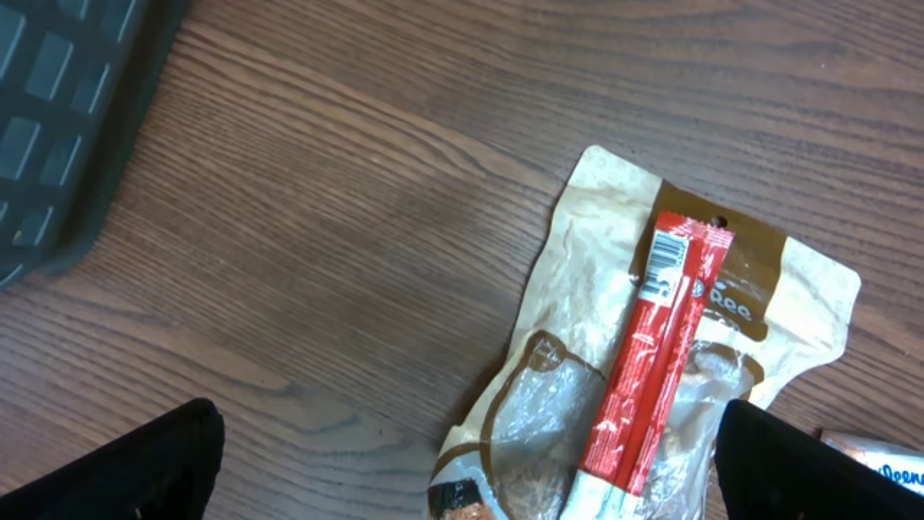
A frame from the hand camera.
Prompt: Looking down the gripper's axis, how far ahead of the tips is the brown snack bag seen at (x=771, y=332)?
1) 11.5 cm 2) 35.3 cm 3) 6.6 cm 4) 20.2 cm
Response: 1

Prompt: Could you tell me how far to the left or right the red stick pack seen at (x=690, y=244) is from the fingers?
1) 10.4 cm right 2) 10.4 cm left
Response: 1

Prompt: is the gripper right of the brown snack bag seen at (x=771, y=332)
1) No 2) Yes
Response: 1

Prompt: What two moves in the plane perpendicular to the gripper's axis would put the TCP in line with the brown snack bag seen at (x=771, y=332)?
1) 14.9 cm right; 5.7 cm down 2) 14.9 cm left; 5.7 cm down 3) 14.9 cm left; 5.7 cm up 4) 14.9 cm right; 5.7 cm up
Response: 1

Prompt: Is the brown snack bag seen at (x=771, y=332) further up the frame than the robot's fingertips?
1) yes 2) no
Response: 1

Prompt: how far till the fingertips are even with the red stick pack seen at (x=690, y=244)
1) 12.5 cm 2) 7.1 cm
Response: 1

